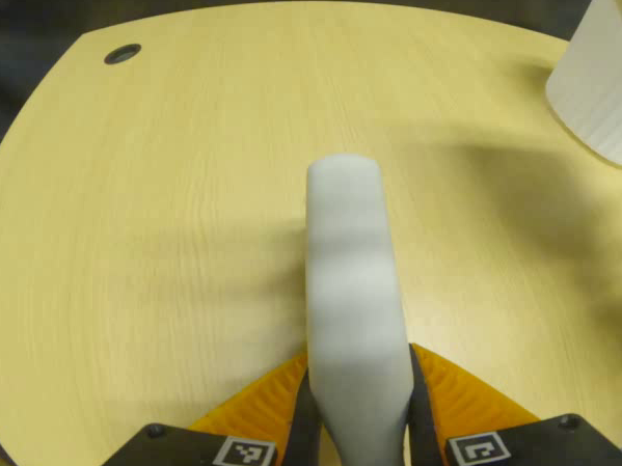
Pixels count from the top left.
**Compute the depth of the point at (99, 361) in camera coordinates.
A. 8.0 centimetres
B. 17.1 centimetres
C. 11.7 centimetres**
B

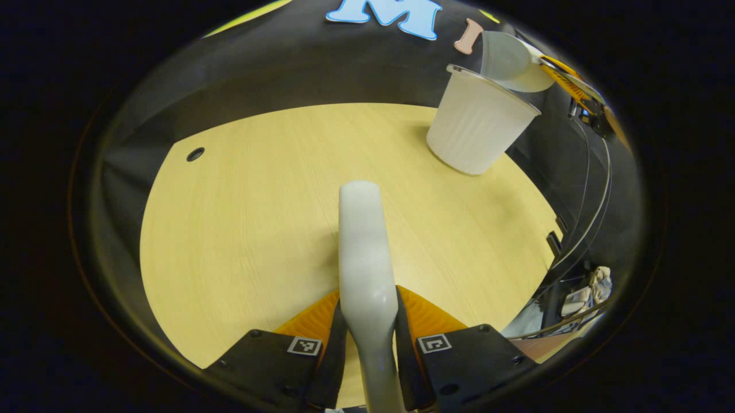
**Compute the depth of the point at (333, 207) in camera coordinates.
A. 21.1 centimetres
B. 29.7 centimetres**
A

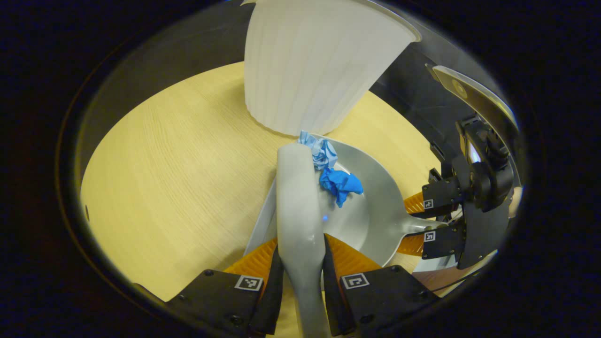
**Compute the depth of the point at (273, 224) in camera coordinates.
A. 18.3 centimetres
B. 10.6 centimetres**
A

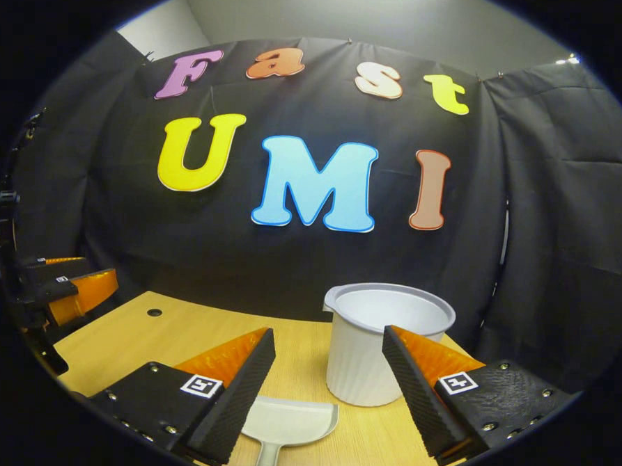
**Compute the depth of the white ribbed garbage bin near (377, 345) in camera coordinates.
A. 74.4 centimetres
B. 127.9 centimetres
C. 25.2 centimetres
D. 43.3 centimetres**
C

